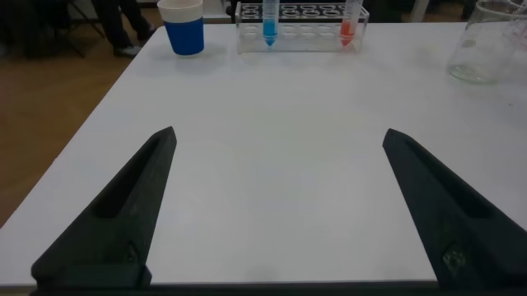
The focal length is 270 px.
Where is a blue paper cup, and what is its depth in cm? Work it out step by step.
Position in the image: (182, 11)
Edges: (165, 28), (202, 26)
Apparent size = √((202 - 165)² + (28 - 26)²) = 37 px
Real size ≈ 6.4 cm
Depth = focal length × real size / apparent size = 270 × 6.4 / 37 = 46.7 cm
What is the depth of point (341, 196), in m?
0.271
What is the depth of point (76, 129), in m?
1.483
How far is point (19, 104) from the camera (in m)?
1.665
